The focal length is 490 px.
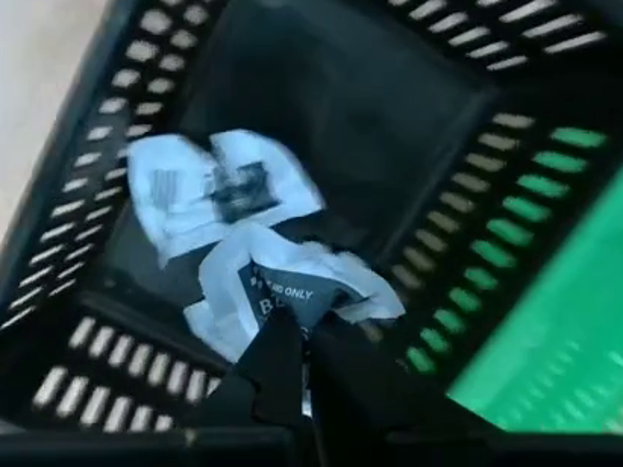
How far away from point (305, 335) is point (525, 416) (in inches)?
5.49

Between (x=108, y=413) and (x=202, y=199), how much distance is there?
0.215 feet

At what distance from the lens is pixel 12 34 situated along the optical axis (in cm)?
12.9

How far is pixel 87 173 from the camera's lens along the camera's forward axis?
0.109 meters

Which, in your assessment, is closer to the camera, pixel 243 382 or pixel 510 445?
pixel 510 445

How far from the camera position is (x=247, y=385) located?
6.9cm

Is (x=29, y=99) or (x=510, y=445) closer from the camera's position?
(x=510, y=445)

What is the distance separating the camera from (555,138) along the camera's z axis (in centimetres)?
12.8

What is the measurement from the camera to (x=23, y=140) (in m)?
0.138

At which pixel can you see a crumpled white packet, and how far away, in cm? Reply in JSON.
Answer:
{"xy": [278, 299], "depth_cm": 10.5}

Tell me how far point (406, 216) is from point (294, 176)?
0.130 feet

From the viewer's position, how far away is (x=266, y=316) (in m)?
0.106

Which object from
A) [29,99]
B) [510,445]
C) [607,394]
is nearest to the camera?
[510,445]

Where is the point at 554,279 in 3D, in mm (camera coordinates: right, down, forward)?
(54, 10, 117)

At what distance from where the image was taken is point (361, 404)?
2.60 inches

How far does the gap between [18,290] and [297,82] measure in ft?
0.305

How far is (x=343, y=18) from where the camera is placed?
0.140 metres

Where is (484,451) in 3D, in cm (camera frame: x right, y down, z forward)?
(1.3, 1.6, 3.8)
